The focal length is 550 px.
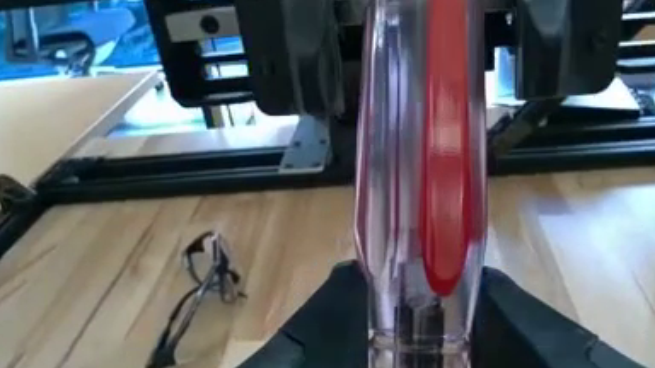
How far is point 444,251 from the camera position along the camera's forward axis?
8.8 centimetres

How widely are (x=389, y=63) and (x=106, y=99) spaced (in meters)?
0.962

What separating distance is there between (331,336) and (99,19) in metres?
3.300

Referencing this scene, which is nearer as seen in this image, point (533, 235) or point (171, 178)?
point (533, 235)

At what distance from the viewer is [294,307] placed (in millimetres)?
446

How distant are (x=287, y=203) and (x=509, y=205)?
227 mm

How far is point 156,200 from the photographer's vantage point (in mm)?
633

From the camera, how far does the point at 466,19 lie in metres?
0.096

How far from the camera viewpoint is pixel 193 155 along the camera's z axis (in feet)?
2.243

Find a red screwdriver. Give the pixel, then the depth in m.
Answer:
[425,253], 0.088 m

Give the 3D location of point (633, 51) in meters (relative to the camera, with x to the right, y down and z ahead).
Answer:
(0.098, -0.042, 0.172)

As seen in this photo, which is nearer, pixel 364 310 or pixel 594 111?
pixel 364 310

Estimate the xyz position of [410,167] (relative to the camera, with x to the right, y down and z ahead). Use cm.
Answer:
(1.4, -0.3, 9.1)

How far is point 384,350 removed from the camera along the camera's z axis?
0.300 feet

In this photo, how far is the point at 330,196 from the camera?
58.8cm

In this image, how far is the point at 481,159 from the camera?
9.4 centimetres

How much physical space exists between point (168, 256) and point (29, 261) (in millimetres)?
147

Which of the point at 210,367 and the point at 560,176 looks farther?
the point at 560,176
